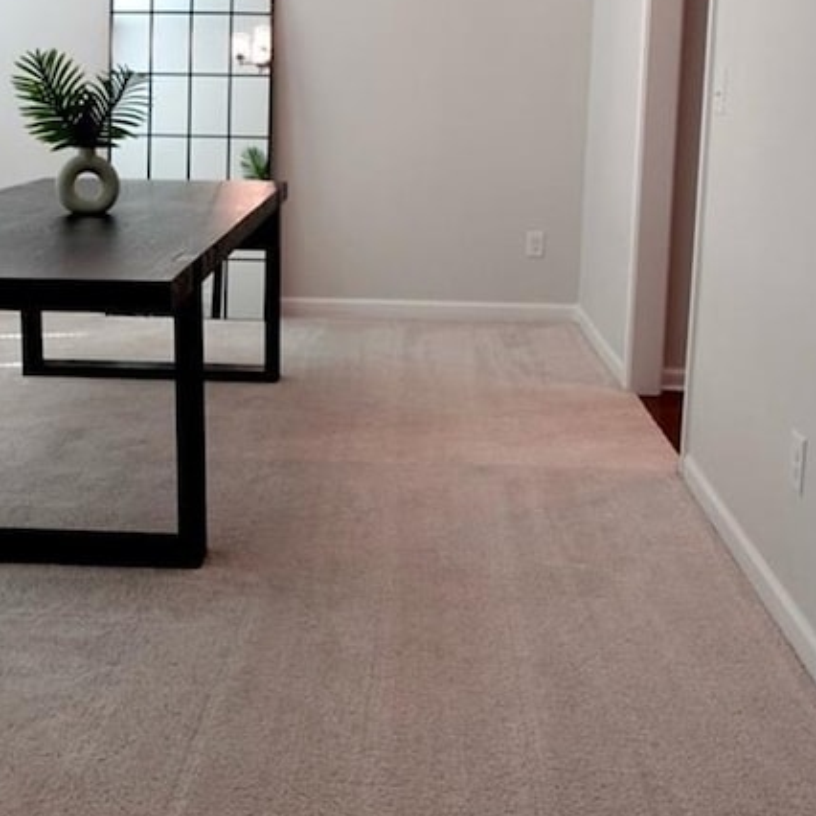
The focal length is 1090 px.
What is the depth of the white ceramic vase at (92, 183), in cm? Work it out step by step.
Edges: (88, 149), (88, 217)
Physical size ≈ 19.4 cm
Apparent size = 217 − 149 = 68 px
Distance = focal length × physical size / apparent size = 1090 × 19.4 / 68 = 311.0 cm
